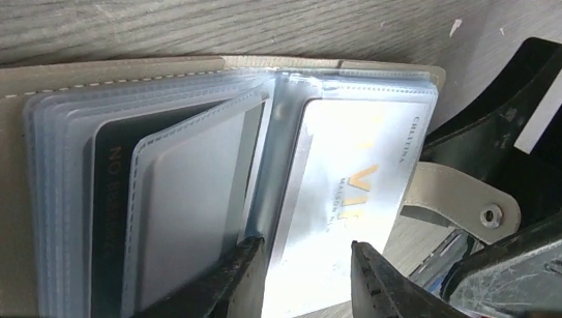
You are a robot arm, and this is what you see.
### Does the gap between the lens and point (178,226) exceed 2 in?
yes

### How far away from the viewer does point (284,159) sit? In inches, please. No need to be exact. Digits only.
5

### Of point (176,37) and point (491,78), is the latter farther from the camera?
yes

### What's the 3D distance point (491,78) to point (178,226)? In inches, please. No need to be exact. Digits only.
9

